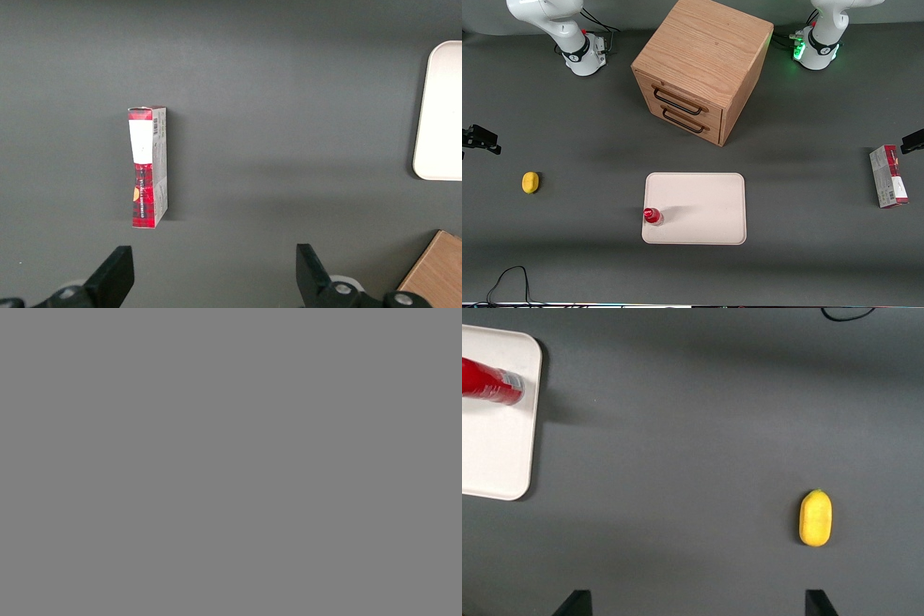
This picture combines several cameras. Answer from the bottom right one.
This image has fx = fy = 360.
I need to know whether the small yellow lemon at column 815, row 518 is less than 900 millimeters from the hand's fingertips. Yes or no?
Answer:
yes
